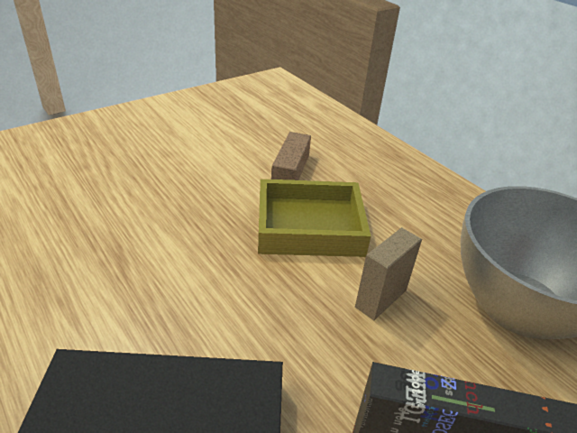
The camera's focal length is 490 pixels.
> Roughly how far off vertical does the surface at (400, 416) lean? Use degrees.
0
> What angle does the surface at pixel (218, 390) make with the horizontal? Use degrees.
0
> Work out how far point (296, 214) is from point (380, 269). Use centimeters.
13
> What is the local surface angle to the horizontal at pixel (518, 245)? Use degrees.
59
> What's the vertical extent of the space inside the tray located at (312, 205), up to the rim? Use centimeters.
2
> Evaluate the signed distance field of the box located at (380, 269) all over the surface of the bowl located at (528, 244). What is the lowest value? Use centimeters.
3
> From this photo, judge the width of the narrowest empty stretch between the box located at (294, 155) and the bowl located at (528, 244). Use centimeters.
16
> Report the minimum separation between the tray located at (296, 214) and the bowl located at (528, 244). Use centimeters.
7
